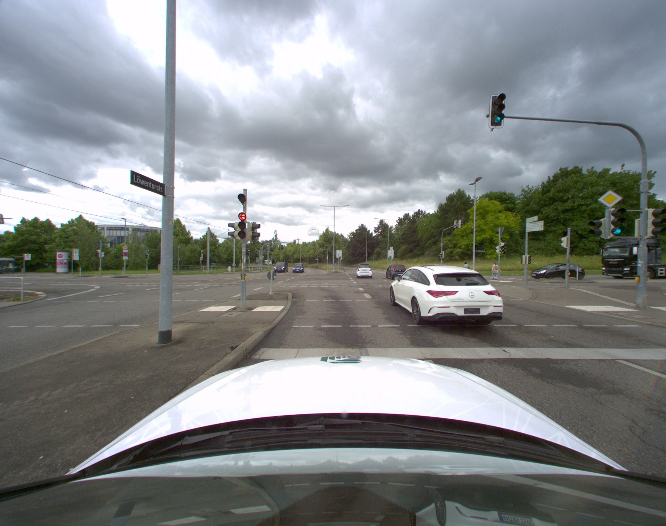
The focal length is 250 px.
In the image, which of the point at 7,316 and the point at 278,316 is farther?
the point at 7,316

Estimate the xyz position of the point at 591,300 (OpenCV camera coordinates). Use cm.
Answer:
(948, 145, 930)

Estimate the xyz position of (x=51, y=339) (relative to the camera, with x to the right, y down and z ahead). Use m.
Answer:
(-5.94, 1.59, 5.18)

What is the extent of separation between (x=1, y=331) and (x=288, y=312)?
6616mm

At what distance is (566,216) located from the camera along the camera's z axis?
4219cm

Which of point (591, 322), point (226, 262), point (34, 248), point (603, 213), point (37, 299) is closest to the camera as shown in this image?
point (591, 322)

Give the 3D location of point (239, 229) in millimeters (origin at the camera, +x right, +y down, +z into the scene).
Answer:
(-3227, -1038, 8198)

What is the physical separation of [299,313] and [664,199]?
7237 centimetres

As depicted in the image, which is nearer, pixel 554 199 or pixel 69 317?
pixel 69 317

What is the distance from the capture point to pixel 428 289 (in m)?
5.55

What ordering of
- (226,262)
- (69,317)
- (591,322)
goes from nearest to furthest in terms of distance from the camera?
(591,322), (69,317), (226,262)

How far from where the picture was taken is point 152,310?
27.3 feet

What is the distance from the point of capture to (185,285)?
17.7 m

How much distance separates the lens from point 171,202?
4.40m

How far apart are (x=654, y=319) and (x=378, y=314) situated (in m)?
6.94

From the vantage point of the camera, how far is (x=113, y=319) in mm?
6977

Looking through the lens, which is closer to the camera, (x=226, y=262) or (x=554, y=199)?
(x=554, y=199)

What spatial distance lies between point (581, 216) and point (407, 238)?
3510 cm

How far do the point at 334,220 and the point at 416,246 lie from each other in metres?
36.5

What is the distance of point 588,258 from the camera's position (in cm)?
3916

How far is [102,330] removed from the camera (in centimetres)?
580

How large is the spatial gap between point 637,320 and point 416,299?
219 inches

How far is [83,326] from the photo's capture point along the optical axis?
624cm
